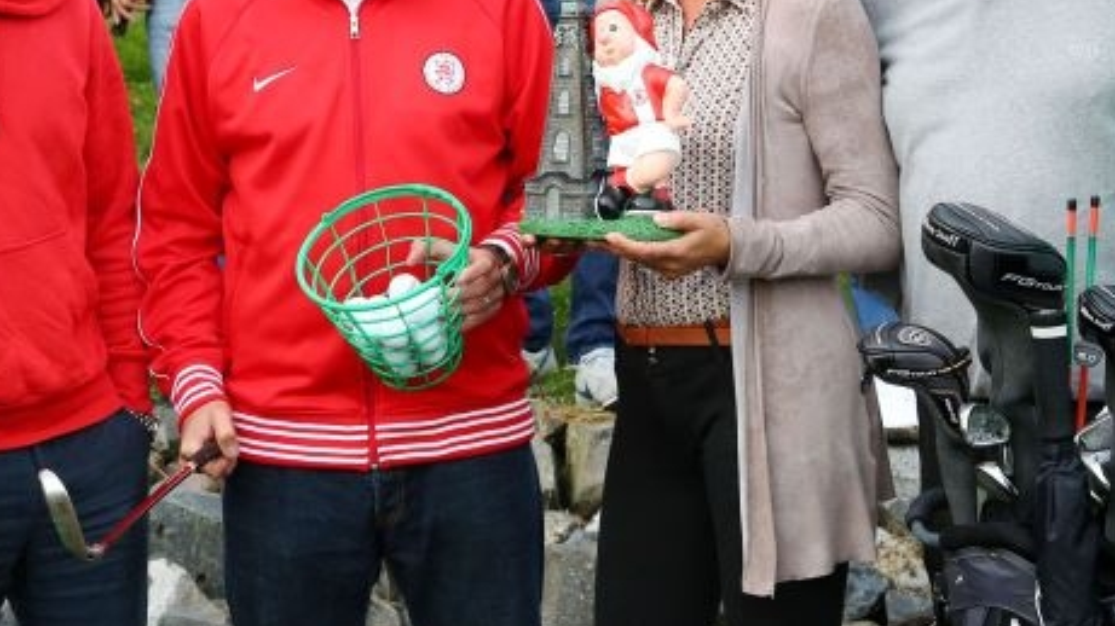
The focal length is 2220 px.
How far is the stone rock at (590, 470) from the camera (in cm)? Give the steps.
Opposite edges: (596, 414), (579, 514)
True span: about 27.3 cm
Span in the image = sqrt((596 - 579)^2 + (514 - 414)^2) = 101 px
Distance from the camera = focal length * true span / span in the image = 2220 * 27.3 / 101 = 600.1 cm
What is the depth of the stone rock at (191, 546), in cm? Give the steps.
Opposite edges: (200, 483), (200, 586)
True span: about 27.5 cm
Span in the image = 586 - 483 = 103 px
Distance from the camera = focal length * true span / span in the image = 2220 * 27.5 / 103 = 592.7 cm
